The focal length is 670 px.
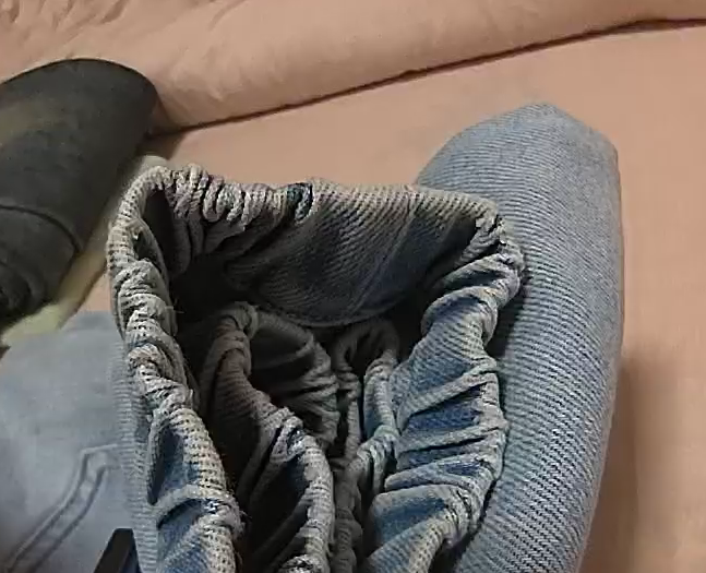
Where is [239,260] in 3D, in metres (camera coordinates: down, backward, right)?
(-0.004, -0.092, -0.016)

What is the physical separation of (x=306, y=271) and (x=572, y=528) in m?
0.051

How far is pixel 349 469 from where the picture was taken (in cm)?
9.1

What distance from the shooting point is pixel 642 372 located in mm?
199

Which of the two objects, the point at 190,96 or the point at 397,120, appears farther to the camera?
the point at 190,96

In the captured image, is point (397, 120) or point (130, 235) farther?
point (397, 120)

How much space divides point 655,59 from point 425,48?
0.144 m

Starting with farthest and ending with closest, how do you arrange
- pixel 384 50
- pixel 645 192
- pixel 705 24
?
pixel 384 50
pixel 705 24
pixel 645 192

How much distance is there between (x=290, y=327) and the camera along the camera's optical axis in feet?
0.326

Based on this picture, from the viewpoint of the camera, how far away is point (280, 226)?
91 millimetres

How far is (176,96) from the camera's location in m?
0.474

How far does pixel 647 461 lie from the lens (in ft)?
0.582

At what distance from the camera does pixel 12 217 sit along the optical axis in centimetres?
36.0

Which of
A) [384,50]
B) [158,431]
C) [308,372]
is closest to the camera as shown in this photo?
[158,431]

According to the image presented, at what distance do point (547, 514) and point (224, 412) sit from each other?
1.79 inches

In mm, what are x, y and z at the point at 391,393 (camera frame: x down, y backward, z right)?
(16, -97, 6)

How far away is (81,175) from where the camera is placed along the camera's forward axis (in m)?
0.389

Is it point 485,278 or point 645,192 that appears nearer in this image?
point 485,278

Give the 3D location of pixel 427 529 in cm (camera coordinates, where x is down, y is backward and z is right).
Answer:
(3.0, -8.0, 1.0)

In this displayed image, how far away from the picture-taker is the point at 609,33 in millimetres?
348

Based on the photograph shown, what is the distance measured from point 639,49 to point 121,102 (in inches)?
13.02

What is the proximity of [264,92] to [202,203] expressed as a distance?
1.272ft

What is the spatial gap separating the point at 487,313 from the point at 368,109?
329mm
